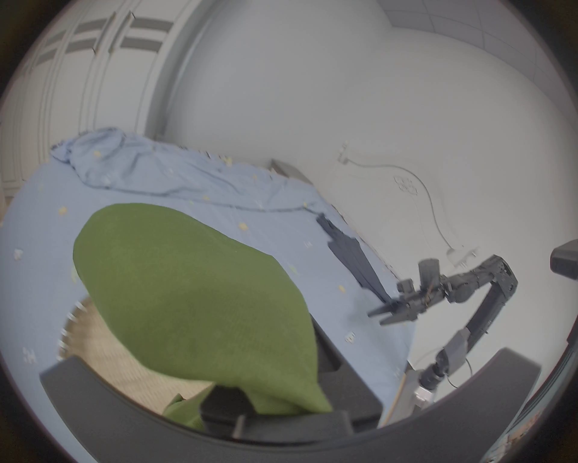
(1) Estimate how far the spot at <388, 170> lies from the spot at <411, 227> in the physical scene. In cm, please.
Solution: 48.7
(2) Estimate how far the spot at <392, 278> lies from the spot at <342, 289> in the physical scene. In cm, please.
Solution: 64.3
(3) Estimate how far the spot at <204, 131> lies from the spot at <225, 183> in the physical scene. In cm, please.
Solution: 102.4
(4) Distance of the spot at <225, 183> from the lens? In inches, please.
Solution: 24.8
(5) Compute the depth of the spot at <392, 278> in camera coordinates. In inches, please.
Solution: 37.7
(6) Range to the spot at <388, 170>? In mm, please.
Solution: 1082
